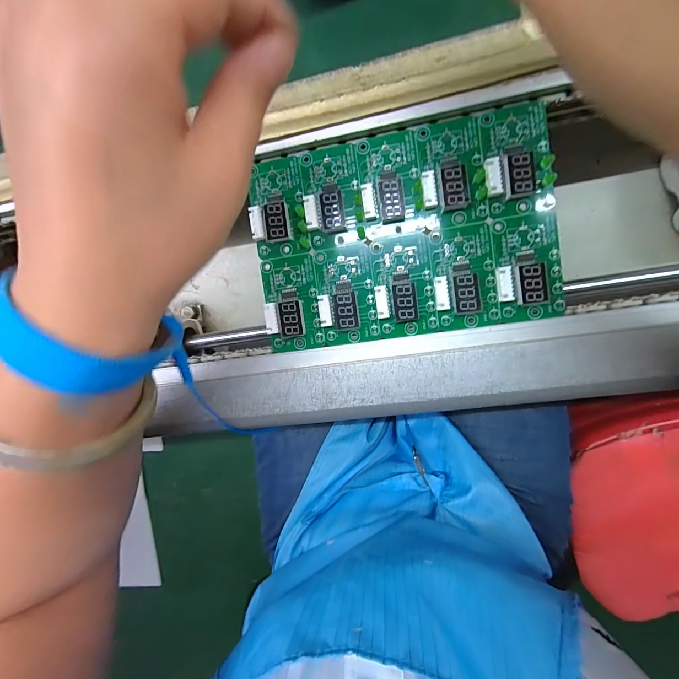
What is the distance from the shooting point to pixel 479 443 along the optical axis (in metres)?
0.363

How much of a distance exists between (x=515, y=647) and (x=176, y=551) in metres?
1.348

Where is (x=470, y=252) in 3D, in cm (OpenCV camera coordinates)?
(8.0, -5.3, 20.2)

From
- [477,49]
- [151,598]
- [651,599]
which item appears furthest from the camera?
[151,598]

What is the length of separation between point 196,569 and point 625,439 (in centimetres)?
129.8

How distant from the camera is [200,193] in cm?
10.5

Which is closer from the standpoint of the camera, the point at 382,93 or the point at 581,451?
the point at 382,93

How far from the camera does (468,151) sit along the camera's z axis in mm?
198

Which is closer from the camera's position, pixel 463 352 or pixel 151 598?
pixel 463 352

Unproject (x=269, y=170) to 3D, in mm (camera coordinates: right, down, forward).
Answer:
(-46, -111, 215)

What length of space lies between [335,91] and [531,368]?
19.7 centimetres

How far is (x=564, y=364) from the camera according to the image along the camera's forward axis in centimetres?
18.8

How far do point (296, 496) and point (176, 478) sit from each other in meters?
0.963

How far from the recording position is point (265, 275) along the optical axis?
22.1 cm

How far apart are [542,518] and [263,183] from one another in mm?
419

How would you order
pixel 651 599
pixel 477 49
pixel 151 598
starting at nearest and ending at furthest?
pixel 477 49 → pixel 651 599 → pixel 151 598

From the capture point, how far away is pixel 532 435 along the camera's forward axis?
358 mm

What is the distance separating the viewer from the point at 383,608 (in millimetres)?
157

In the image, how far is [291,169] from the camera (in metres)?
0.213

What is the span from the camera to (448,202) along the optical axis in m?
0.195

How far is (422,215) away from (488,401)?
0.394 feet

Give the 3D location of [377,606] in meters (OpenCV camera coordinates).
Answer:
(0.019, 0.129, 0.159)
